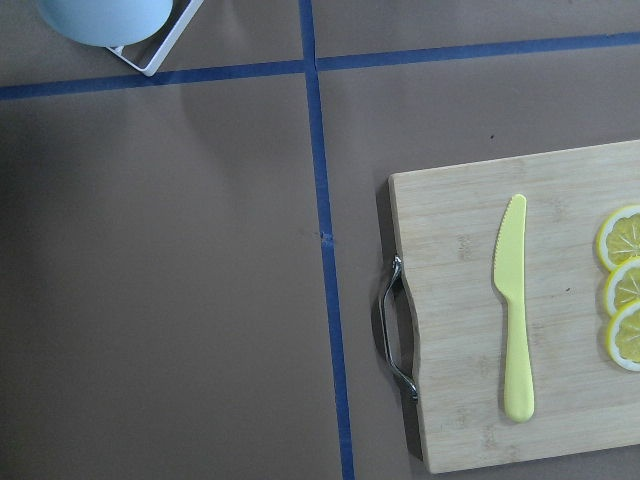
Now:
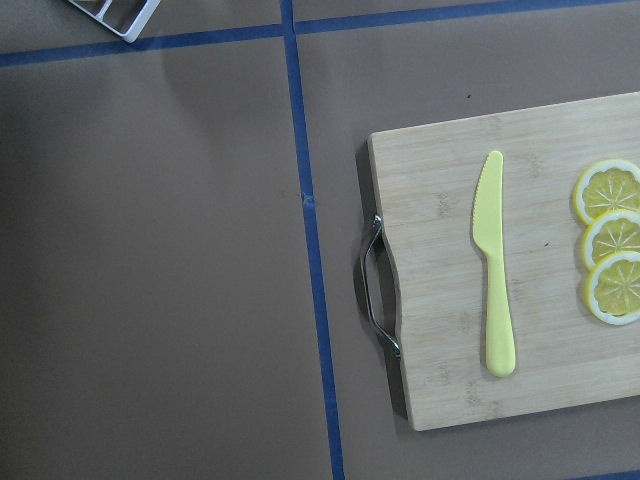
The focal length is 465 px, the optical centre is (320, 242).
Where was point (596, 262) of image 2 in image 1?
[618, 309]
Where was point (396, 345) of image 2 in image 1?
[413, 387]
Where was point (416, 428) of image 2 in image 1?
[432, 471]
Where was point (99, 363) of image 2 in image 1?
[112, 400]
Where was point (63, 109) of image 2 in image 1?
[80, 143]
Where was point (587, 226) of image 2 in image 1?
[610, 272]
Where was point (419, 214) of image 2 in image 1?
[440, 257]
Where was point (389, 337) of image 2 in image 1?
[407, 379]
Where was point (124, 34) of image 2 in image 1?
[143, 69]
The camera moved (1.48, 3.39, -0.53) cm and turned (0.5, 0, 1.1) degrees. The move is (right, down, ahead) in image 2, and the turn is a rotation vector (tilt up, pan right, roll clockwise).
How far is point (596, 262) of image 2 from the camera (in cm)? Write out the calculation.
Same point in image 1: (618, 309)
Lens distortion: small
Without the rotation = (618, 309) rotated by (-0.5, 0, -1.1) degrees = (620, 307)
Parallax in y = 307 - 262 = 45 px
Pixels from centre = 307 - 242 = 65 px
Depth = (focal length * move down - pixels from centre * move ahead) / parallax = (465 * 3.39 - 65 * (-0.53)) / 45 = (1576.35 - (-34.45)) / 45 = 1610.8 / 45 = 35.8 cm
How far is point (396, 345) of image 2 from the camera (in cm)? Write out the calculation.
Same point in image 1: (413, 387)
Lens distortion: small
Without the rotation = (413, 387) rotated by (-0.5, 0, -1.1) degrees = (416, 390)
Parallax in y = 390 - 345 = 45 px
Pixels from centre = 390 - 242 = 148 px
Depth = (focal length * move down - pixels from centre * move ahead) / parallax = (465 * 3.39 - 148 * (-0.53)) / 45 = (1576.35 - (-78.44)) / 45 = 1654.79 / 45 = 36.8 cm
